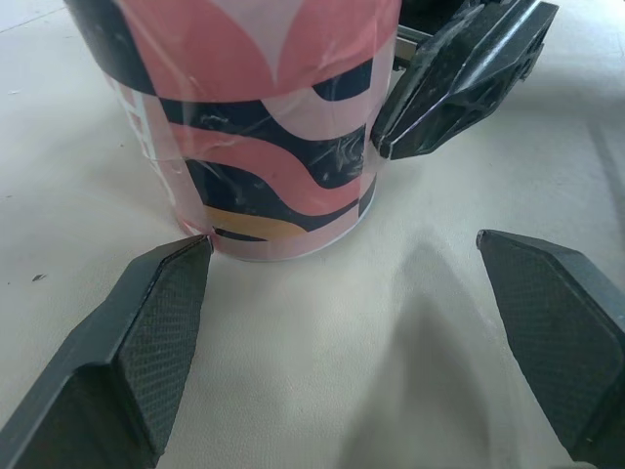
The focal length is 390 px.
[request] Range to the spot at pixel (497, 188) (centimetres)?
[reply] 14.3 centimetres.
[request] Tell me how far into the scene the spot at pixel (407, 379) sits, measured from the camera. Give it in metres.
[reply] 0.094 metres.
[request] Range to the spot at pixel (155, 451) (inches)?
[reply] 2.5 inches.
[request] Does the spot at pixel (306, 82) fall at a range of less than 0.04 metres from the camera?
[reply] No.
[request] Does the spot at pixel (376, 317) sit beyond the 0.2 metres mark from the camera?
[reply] No.
